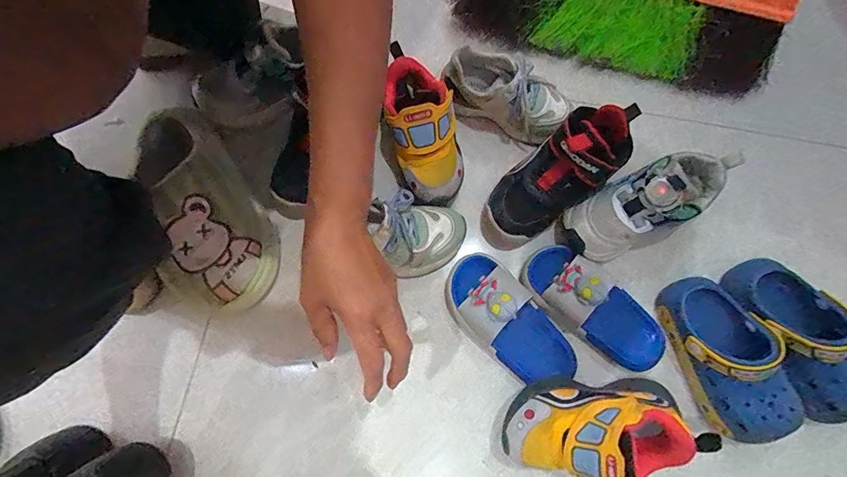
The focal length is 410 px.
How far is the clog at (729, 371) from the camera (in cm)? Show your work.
Opposite edges: (696, 277), (769, 442)
Real span parallel to the image plane ≈ 18.9 cm
Apparent span = sqrt((769 - 696)^2 + (442 - 277)^2) = 180 px
Distance from the camera = focal length * real span / apparent span = 410 * 18.9 / 180 = 43.0 cm
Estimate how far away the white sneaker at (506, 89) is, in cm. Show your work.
Opposite edges: (445, 65), (565, 118)
Real span parallel to the image plane ≈ 16.3 cm
Apparent span = sqrt((565 - 445)^2 + (118 - 65)^2) = 131 px
Distance from the camera = focal length * real span / apparent span = 410 * 16.3 / 131 = 51.0 cm
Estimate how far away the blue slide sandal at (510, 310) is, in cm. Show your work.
Opposite edges: (460, 258), (571, 377)
Real span parallel to the image plane ≈ 17.9 cm
Apparent span = sqrt((571 - 460)^2 + (377 - 258)^2) = 163 px
Distance from the camera = focal length * real span / apparent span = 410 * 17.9 / 163 = 45.0 cm
